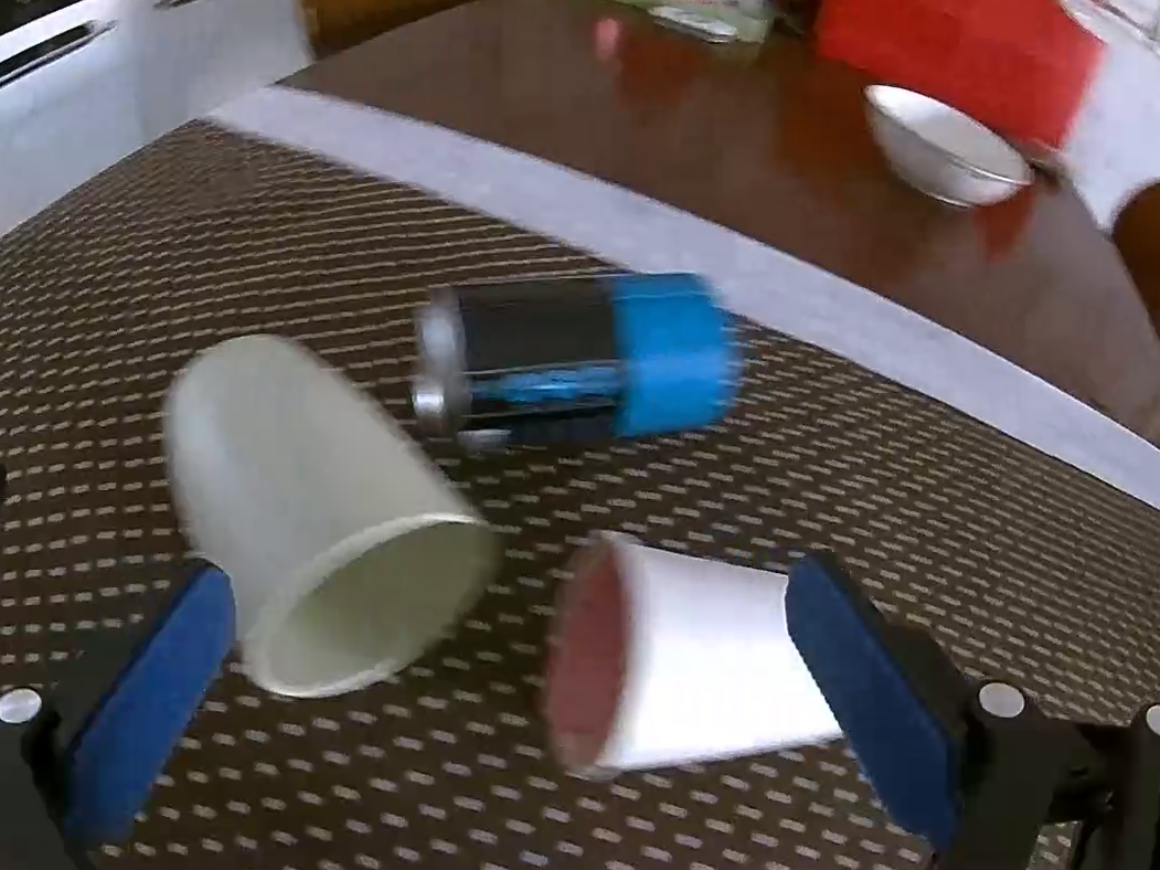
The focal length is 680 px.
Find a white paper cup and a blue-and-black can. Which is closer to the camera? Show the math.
White paper cup: pixel (349, 551), depth ≈ 15.8 cm
Blue-and-black can: pixel (600, 357), depth ≈ 24.6 cm
Compare the depths: 15.8 < 24.6
Answer: white paper cup
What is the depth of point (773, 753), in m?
0.198
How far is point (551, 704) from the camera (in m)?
0.206
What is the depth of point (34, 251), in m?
0.339
